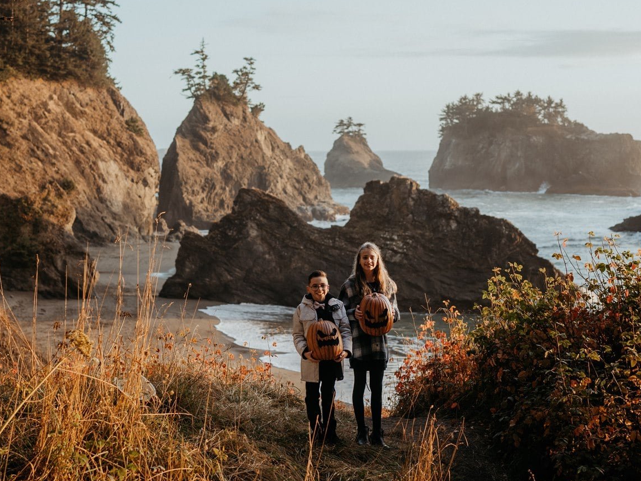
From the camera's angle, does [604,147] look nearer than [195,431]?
No

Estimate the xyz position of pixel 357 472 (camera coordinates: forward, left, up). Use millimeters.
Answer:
(4485, -243, -1494)

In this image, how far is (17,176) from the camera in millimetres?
23505

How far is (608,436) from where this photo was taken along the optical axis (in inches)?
164

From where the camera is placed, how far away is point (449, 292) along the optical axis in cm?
1877

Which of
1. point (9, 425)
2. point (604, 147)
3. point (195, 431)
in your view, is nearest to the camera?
point (9, 425)

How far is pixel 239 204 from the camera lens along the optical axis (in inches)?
790

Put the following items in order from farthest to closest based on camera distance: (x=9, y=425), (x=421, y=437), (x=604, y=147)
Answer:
(x=604, y=147) > (x=421, y=437) > (x=9, y=425)

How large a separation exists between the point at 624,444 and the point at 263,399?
3.11 metres

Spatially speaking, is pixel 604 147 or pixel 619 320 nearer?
pixel 619 320

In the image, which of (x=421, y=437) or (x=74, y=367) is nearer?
(x=74, y=367)

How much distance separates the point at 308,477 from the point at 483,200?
2652 inches

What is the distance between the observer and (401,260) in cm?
1919

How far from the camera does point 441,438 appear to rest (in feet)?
19.5

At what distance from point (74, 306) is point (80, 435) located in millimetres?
13162

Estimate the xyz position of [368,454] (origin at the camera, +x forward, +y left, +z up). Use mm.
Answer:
(5392, -380, -1658)

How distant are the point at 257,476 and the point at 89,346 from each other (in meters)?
1.22

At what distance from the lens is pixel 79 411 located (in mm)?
3600

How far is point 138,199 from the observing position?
31.7 m

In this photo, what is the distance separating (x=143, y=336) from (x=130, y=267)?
66.5 feet

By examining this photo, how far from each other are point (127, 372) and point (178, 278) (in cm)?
1532

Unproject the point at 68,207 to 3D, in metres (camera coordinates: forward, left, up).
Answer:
(21.42, 7.81, 1.07)

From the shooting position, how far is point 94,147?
2928cm
